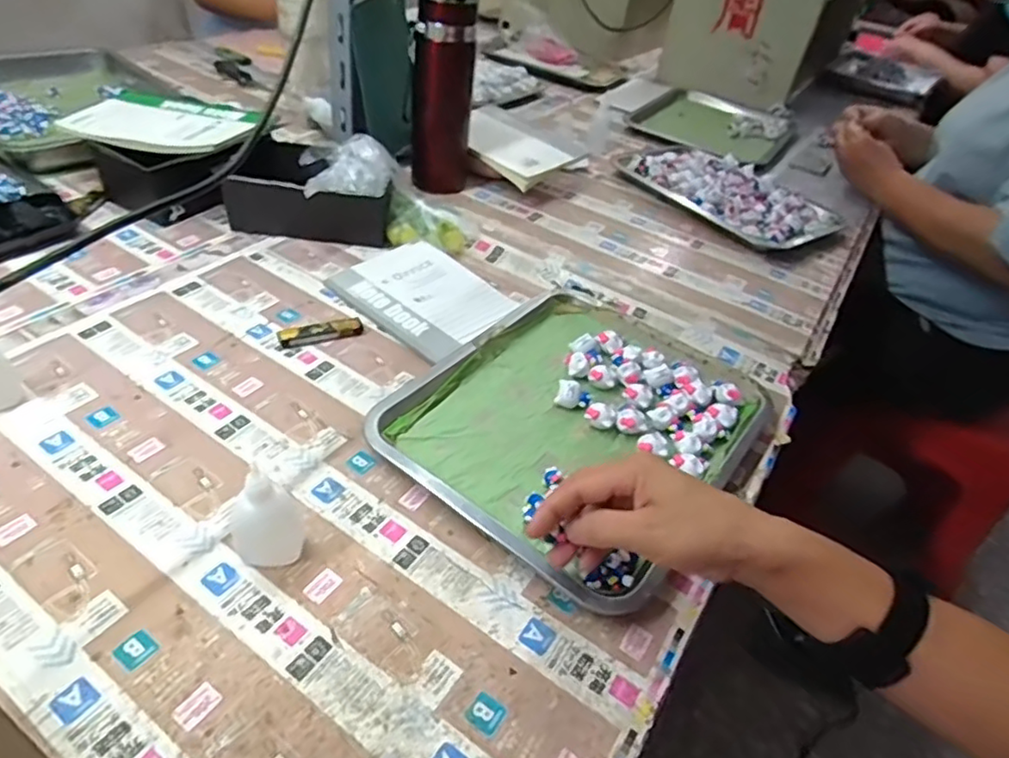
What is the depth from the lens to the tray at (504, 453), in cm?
55.4
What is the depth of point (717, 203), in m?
0.833
